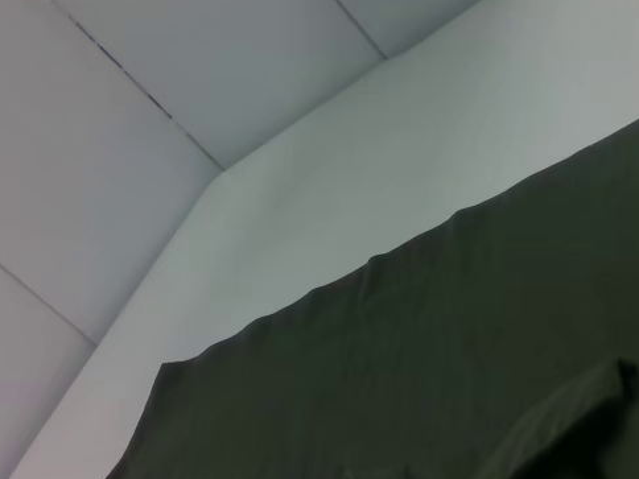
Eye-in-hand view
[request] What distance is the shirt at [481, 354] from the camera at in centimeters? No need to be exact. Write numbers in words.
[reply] forty-three centimetres
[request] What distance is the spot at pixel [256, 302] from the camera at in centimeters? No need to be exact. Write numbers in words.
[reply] seventy-four centimetres
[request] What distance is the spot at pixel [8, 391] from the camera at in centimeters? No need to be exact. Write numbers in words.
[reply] ninety-six centimetres
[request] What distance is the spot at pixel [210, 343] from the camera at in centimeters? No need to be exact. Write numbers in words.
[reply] seventy-five centimetres
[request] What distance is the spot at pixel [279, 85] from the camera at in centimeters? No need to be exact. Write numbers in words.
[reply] one hundred twelve centimetres
